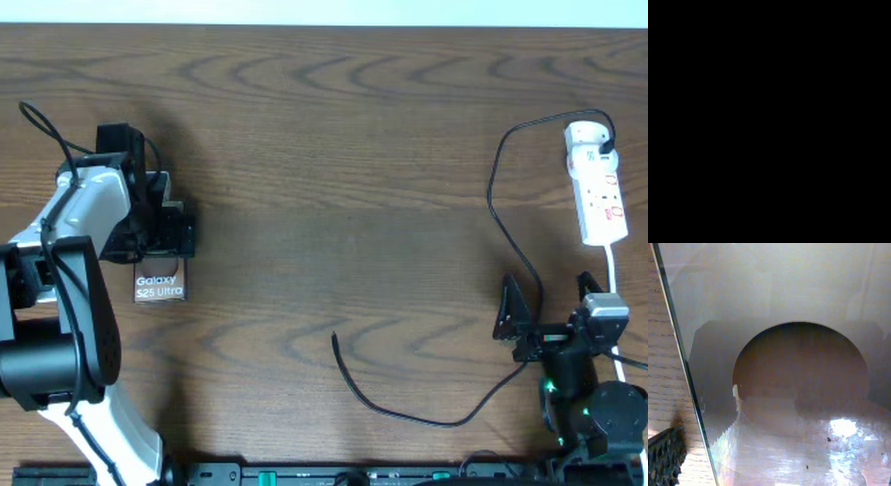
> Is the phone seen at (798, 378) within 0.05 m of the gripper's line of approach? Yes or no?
Yes
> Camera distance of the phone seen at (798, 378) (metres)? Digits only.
0.084
